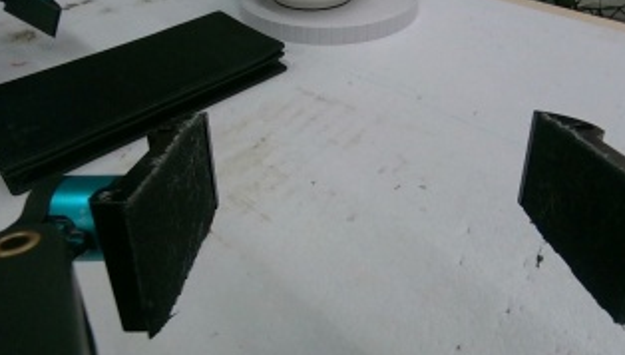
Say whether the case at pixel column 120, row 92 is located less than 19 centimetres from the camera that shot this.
no
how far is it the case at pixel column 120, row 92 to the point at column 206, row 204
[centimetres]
19.4 centimetres
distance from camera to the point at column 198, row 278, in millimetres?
188 millimetres
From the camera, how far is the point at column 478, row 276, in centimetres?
18.6 centimetres
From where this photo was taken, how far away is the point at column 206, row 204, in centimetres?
11.3 centimetres
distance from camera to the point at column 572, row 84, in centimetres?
29.4 centimetres
